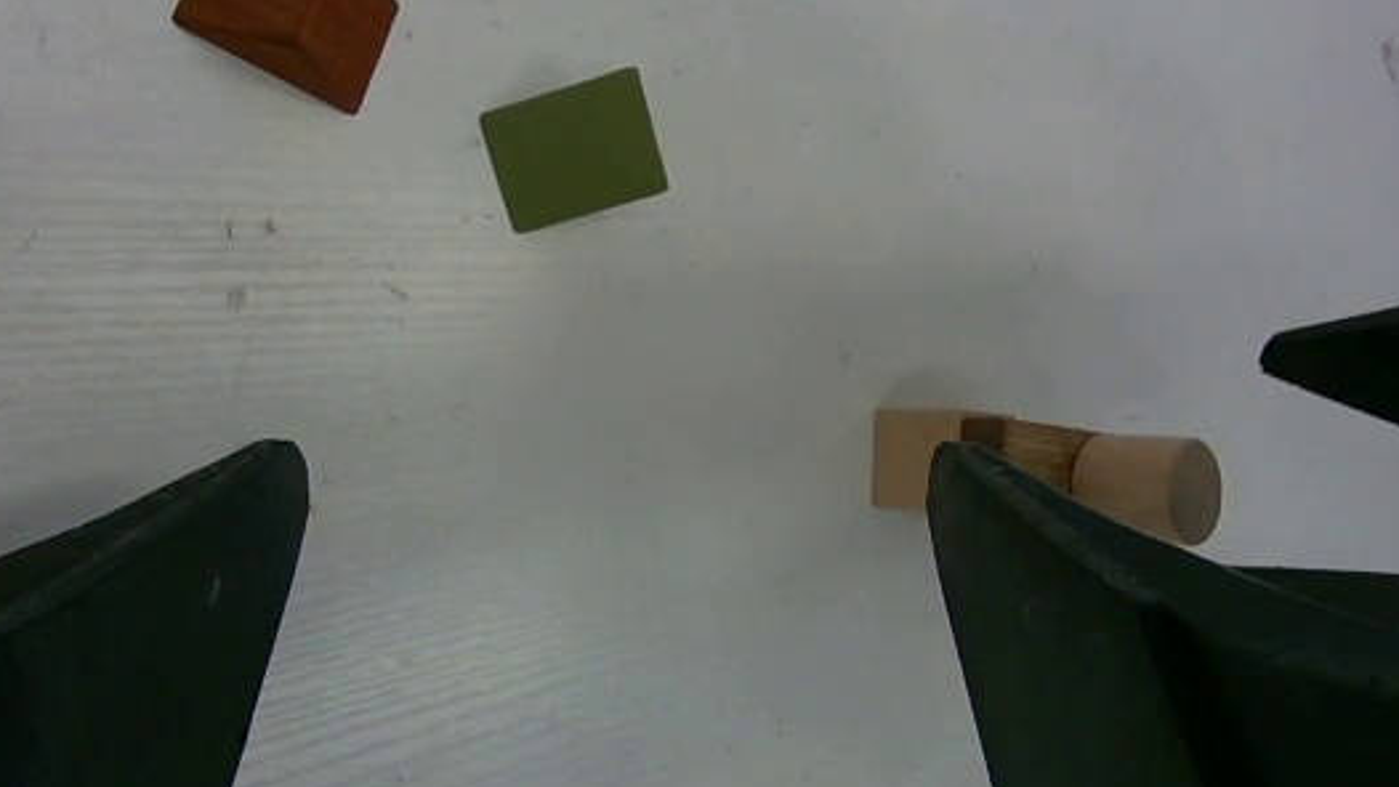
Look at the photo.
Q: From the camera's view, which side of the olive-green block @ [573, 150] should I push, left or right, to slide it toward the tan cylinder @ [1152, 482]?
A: Left.
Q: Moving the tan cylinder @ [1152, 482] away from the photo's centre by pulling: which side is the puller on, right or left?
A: Right.
